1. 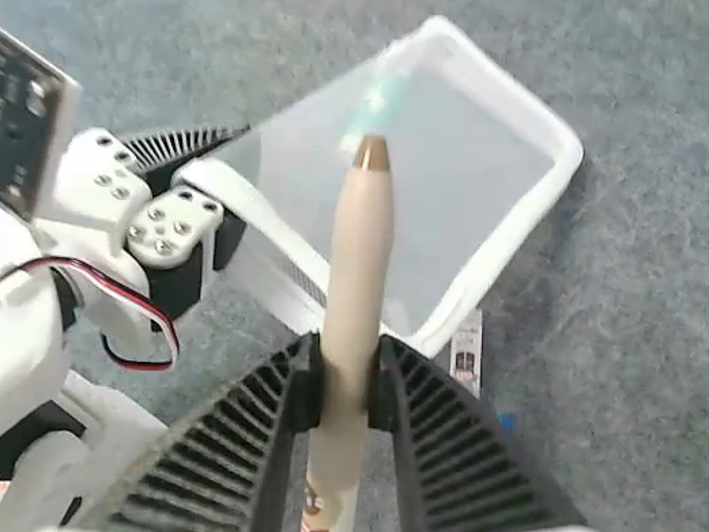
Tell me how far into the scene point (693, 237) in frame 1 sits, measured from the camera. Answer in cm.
Around 38.5 centimetres
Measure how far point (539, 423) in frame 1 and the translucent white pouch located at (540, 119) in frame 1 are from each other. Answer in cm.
Around 20.5 centimetres
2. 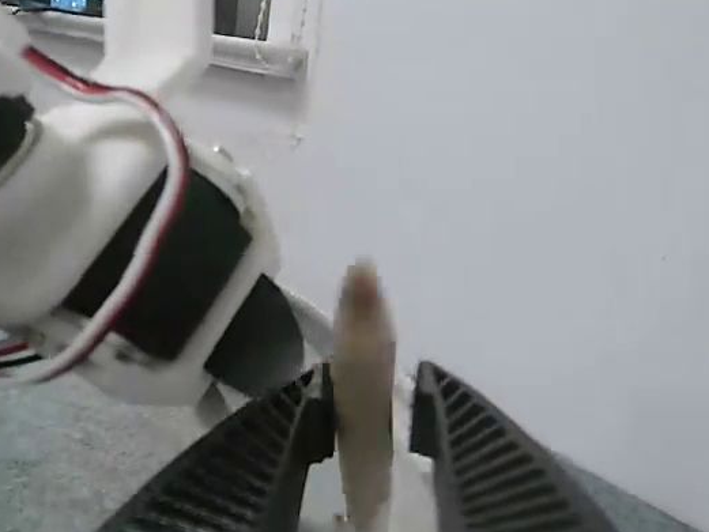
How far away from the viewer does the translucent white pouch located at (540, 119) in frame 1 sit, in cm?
Around 41.6 centimetres
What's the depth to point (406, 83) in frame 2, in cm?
Around 62.0 centimetres
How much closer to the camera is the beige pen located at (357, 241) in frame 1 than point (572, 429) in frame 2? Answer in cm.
43.6 centimetres
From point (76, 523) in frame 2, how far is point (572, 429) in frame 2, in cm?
Around 40.4 centimetres
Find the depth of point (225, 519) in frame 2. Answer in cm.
Around 8.5 centimetres
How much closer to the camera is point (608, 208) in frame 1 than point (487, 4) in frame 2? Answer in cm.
15.1 centimetres
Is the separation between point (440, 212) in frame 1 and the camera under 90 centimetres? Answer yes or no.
Yes
